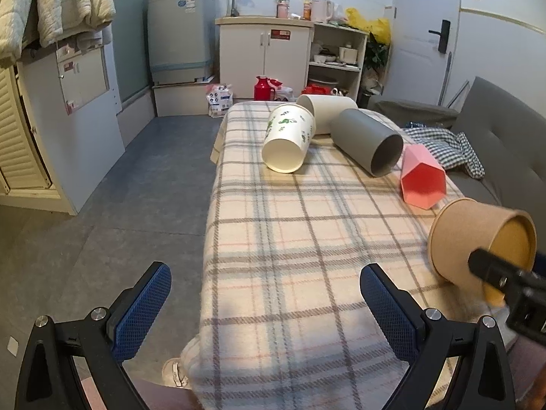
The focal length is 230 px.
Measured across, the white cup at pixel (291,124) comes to 5.6 centimeters.
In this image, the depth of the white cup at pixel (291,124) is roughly 28.3 centimeters.
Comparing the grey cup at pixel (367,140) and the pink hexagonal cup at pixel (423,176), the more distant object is the grey cup.
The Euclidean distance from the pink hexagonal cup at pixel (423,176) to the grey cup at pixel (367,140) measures 9.0 centimeters.
